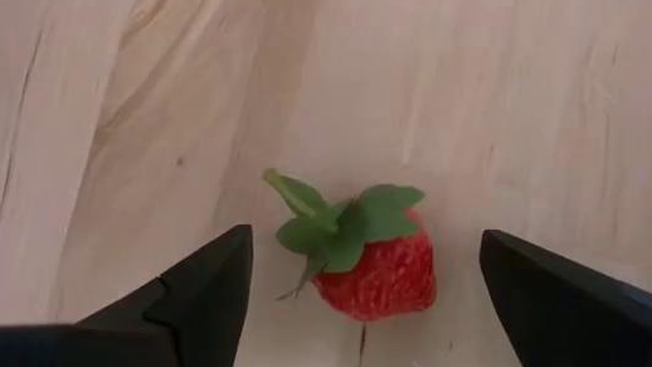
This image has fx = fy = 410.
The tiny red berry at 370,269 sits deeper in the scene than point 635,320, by 3.1 cm.
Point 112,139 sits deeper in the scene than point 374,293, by 3.7 cm.
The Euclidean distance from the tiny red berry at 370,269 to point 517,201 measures 5.2 cm.
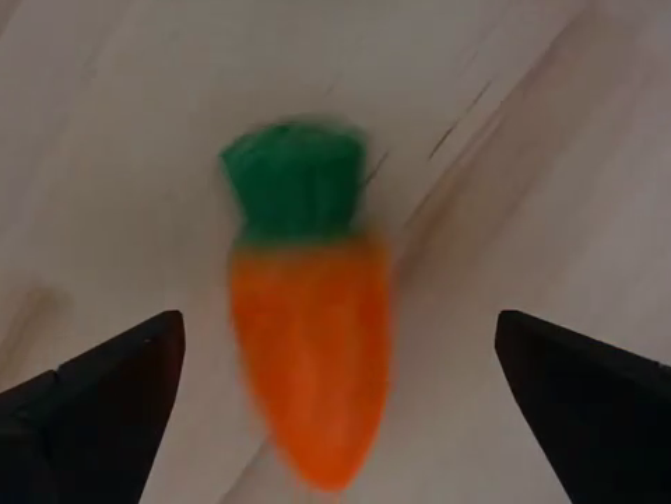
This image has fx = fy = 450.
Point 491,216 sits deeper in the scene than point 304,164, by 2.6 cm.
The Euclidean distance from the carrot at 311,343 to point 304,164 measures 4.2 cm.
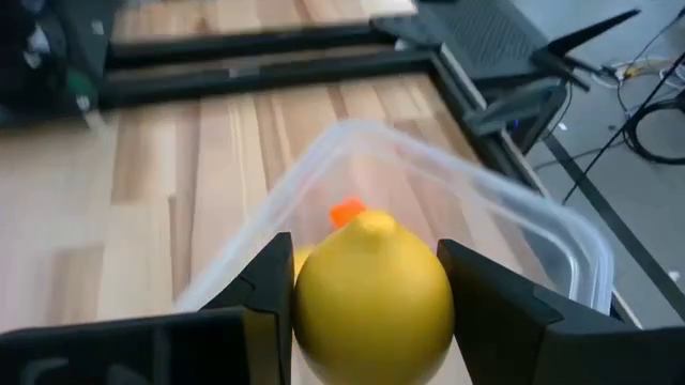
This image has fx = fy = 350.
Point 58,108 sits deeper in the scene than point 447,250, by 17.8 cm.
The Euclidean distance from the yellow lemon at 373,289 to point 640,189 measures 182.2 cm.
